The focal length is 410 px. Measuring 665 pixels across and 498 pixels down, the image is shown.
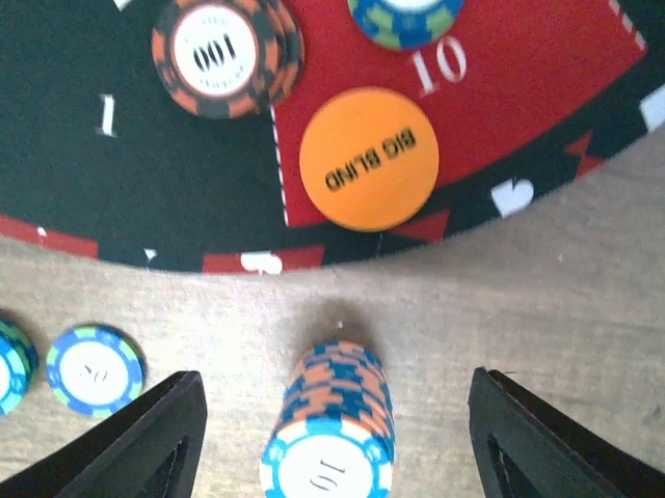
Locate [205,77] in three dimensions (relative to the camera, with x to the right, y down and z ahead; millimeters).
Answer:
(-40, -55, 129)

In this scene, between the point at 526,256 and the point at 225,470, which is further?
the point at 225,470

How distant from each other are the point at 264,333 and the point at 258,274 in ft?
0.08

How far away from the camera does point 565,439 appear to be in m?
0.06

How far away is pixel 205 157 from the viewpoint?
5.80 inches

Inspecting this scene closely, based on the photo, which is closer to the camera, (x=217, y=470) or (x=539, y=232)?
(x=539, y=232)

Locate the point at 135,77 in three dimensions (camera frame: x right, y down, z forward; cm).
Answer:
(-6.9, -6.1, 14.2)

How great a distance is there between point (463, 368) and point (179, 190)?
0.434ft

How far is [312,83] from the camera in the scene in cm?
14.2

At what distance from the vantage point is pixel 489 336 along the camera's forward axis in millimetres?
162

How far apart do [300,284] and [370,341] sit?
0.120 ft

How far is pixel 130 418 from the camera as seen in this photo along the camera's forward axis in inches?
2.65

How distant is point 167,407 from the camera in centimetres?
7.4

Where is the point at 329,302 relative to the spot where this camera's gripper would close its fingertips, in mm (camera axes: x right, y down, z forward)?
(-2, -13, 65)

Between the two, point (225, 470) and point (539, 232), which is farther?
point (225, 470)

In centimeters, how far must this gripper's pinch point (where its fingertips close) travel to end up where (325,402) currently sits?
3.3

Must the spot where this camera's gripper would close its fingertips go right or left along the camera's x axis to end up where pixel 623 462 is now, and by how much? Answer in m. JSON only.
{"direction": "right", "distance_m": 0.039}

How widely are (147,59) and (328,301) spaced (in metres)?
0.11

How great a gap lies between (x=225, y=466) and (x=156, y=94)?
0.509ft

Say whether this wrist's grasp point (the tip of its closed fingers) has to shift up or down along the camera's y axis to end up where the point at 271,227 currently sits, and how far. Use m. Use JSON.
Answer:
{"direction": "up", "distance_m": 0.042}

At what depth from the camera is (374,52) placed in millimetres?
139

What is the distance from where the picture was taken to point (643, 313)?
0.16 metres

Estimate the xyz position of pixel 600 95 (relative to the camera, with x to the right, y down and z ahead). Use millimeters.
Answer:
(95, -54, 141)

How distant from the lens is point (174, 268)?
0.512 feet

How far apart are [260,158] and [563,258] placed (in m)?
0.12
